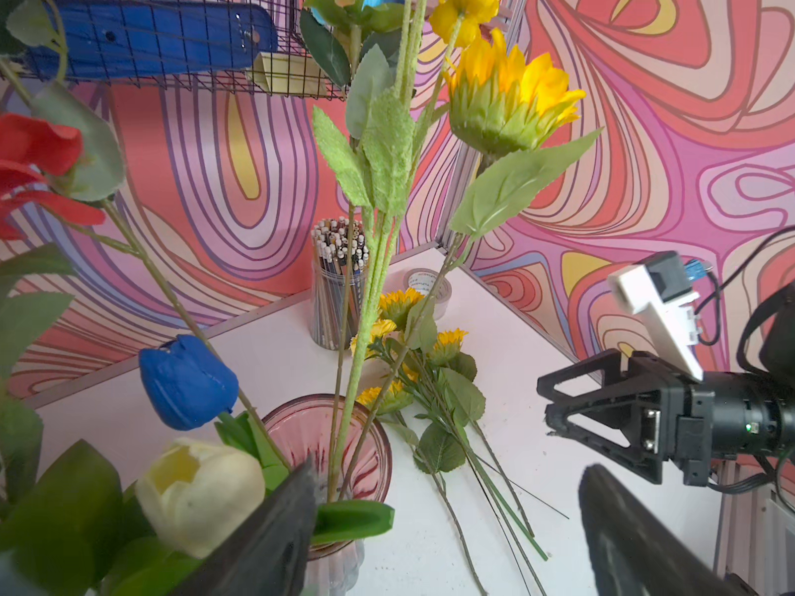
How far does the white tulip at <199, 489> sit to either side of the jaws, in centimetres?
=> Left 8.2 centimetres.
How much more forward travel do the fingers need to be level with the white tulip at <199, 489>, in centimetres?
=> 0.9 centimetres.
